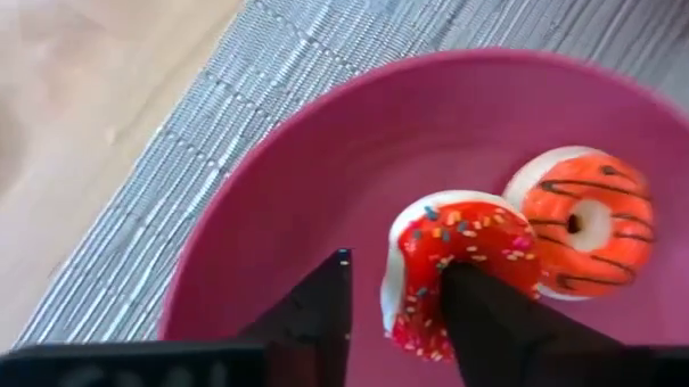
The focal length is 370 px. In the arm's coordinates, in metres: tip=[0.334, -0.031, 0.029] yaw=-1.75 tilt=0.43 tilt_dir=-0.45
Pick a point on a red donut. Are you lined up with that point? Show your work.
Red donut: pixel (484, 231)
Going straight down, the gripper lands at: (401, 266)
Gap right in the image ≈ 0.016 m
Gap up in the image ≈ 0.010 m
Image right, in the arm's axes = (cos(yaw), sin(yaw)) = (cos(-1.75), sin(-1.75)) = (-0.178, -0.984)
Image up, in the arm's axes = (-sin(yaw), cos(yaw)) = (0.984, -0.178)
Move = gap right * image right + gap up * image up = 0.016 * (-0.178, -0.984) + 0.010 * (0.984, -0.178) = (0.007, -0.018) m
Goal = tip + move = (0.334, -0.031) + (0.007, -0.018) = (0.341, -0.049) m
Distance to move = sqrt(0.007^2 + (-0.018)^2) = 0.019 m
Lined up (within 0.02 m)? 0.019 < 0.02, so yes
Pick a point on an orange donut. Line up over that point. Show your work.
Orange donut: pixel (583, 222)
Going straight down, the gripper lands at: (401, 266)
Gap right in the image ≈ 0.058 m
Gap up in the image ≈ 0.013 m
Image right, in the arm's axes = (cos(yaw), sin(yaw)) = (cos(-1.75), sin(-1.75)) = (-0.178, -0.984)
Image up, in the arm's axes = (-sin(yaw), cos(yaw)) = (0.984, -0.178)
Move = gap right * image right + gap up * image up = 0.058 * (-0.178, -0.984) + 0.013 * (0.984, -0.178) = (0.002, -0.059) m
Goal = tip + move = (0.334, -0.031) + (0.002, -0.059) = (0.336, -0.090) m
Distance to move = sqrt(0.002^2 + (-0.059)^2) = 0.059 m
Lined up already (within 0.02 m)? 0.059 >= 0.02, so no
